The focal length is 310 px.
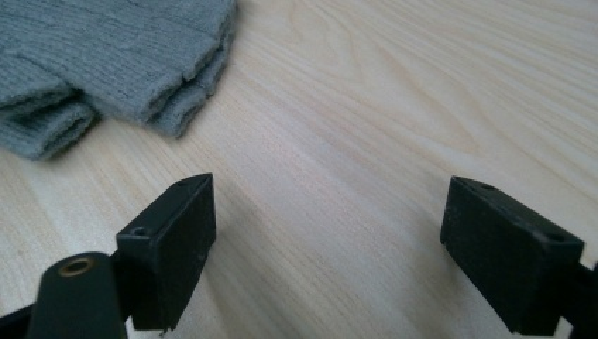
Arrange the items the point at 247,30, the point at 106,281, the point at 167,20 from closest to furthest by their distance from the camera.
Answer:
the point at 106,281
the point at 167,20
the point at 247,30

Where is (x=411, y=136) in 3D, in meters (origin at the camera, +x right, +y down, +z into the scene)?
(0.045, -0.013, 0.123)

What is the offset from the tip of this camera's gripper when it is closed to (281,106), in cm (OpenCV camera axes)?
(-1.6, -3.3, 1.9)

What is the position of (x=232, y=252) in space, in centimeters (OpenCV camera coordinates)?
(-2.2, 2.7, 10.1)

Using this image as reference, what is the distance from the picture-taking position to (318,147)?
0.121 metres

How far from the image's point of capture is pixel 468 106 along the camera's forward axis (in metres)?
0.131

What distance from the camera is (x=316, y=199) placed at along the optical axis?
0.361 feet

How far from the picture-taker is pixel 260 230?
4.11 inches

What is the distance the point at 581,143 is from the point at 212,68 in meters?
0.155

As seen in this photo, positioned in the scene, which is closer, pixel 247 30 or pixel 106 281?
pixel 106 281

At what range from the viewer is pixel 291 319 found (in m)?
0.091

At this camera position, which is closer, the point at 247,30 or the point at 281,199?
the point at 281,199

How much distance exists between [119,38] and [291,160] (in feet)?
0.286

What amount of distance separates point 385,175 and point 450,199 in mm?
34

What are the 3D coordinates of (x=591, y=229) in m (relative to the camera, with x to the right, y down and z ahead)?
(0.101, 0.021, 0.105)

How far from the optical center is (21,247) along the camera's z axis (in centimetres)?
10.2

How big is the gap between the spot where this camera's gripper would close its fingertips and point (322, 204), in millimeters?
7

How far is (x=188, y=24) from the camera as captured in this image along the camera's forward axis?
0.135m

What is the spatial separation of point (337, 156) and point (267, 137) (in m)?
0.029

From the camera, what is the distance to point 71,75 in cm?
11.3

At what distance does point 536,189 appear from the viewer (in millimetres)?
112

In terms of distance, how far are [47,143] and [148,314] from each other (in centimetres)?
8.9

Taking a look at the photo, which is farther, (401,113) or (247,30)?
(247,30)

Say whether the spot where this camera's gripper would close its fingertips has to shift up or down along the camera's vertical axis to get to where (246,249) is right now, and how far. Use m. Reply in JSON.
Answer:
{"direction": "down", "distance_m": 0.020}

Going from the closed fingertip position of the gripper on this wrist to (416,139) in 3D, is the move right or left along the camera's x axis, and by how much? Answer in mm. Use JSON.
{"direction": "right", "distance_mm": 39}

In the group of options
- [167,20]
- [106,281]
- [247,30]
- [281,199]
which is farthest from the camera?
[247,30]

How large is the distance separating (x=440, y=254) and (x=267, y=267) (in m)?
0.057
